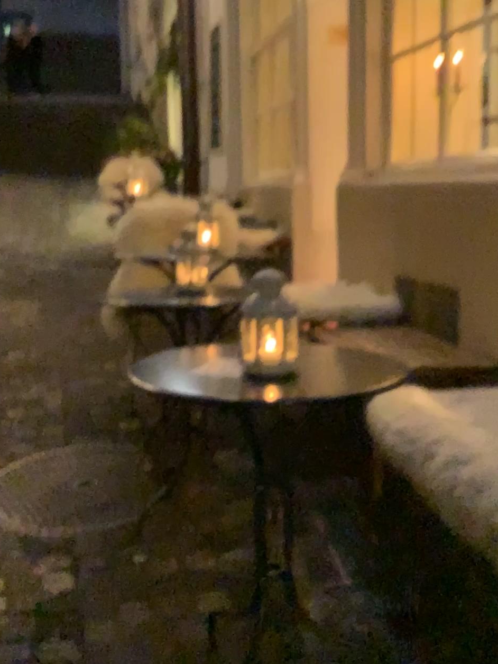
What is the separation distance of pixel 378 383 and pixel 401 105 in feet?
7.44

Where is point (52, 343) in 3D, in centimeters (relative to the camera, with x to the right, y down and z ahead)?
(-100, 6, 431)

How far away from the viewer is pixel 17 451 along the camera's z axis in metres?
3.14

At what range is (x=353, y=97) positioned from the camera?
3718 millimetres

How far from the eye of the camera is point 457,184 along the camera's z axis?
2.65 metres

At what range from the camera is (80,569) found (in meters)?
2.38

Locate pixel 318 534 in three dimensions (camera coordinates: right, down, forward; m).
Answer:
(0.20, 0.59, 2.50)

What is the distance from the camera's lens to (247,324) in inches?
64.5

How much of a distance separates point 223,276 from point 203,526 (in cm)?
77

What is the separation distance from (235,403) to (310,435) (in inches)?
62.7

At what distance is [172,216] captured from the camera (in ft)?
11.6

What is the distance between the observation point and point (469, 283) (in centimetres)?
262

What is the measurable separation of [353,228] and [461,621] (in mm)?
1946

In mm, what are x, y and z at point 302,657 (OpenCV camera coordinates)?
(122, 739, 1968)

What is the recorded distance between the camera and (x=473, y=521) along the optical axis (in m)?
1.79

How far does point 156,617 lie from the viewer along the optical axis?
2166 millimetres
